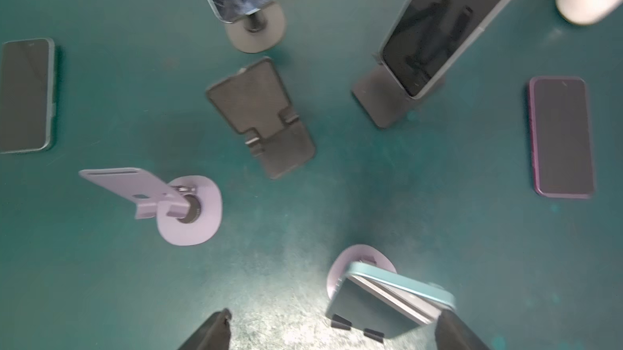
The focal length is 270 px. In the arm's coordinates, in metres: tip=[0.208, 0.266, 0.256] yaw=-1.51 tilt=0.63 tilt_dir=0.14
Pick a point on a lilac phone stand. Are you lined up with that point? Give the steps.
Lilac phone stand: at (183, 202)
Where the gripper would land, going straight down: (337, 275)
Offset right in the picture: about -0.169 m
Offset up in the picture: about 0.052 m
Picture right, in the arm's axes = (cos(yaw), sin(yaw)) = (cos(-1.51), sin(-1.51)) = (0.061, -0.998)
Picture up, in the arm's axes = (-sin(yaw), cos(yaw)) = (0.998, 0.061)
Move = offset right * picture right + offset up * picture up = -0.169 * (0.061, -0.998) + 0.052 * (0.998, 0.061) = (0.042, 0.172) m
Goal = tip + move = (0.208, 0.266) + (0.042, 0.172) = (0.250, 0.438) m
Distance to move = sqrt(0.042^2 + 0.172^2) = 0.177 m
Lined up (within 0.02 m)? 0.177 >= 0.02, so no
